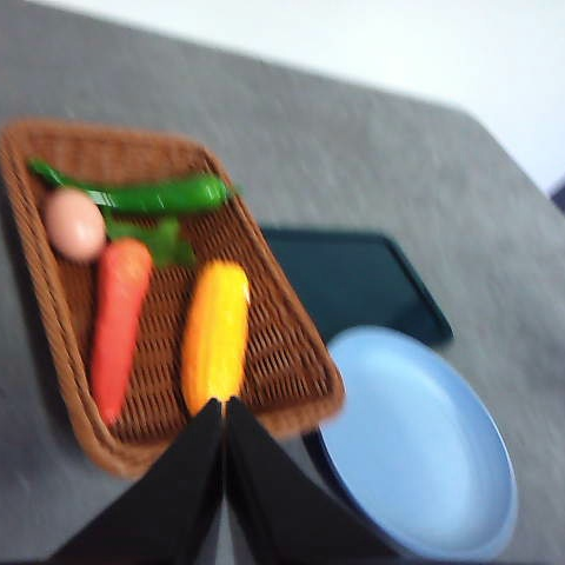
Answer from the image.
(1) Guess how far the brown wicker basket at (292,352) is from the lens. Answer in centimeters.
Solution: 41.0 cm
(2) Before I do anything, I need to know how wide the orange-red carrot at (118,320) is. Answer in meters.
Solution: 0.030 m
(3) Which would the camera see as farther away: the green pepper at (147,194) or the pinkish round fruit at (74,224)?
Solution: The green pepper
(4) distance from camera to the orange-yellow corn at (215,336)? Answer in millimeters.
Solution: 378 mm
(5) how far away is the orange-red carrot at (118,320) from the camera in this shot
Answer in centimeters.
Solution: 36.6 cm
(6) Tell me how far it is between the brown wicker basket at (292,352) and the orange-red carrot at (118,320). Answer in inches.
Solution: 5.3 in
